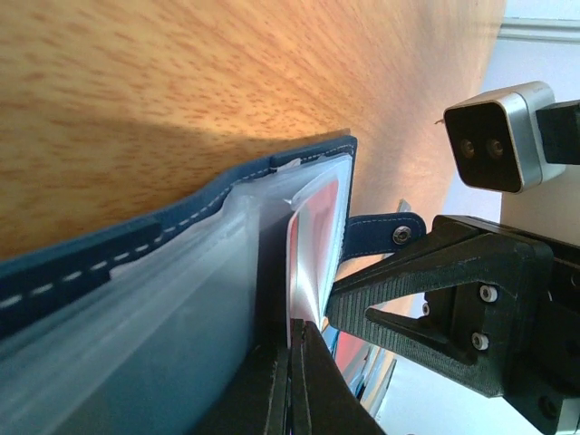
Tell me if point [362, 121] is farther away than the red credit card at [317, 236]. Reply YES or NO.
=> YES.
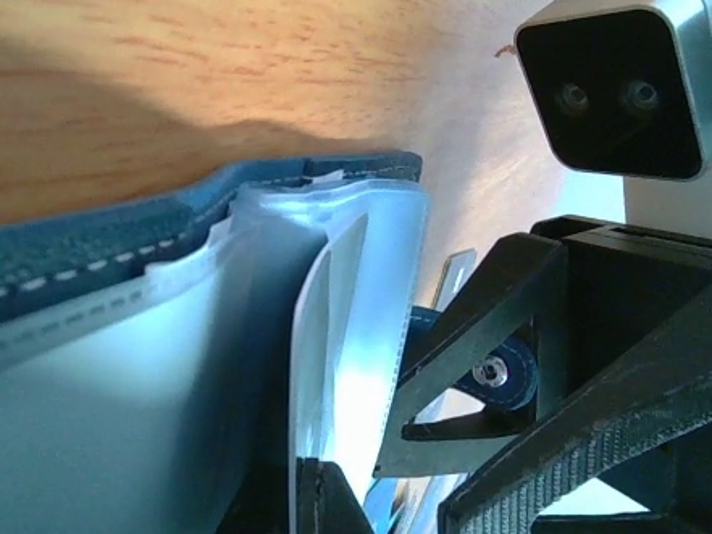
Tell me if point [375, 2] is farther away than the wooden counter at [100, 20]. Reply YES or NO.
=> YES.
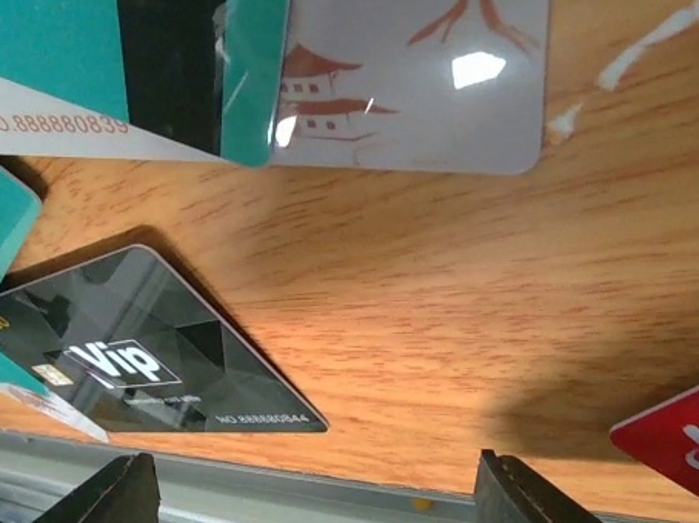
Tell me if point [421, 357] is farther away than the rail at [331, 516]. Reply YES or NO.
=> NO.
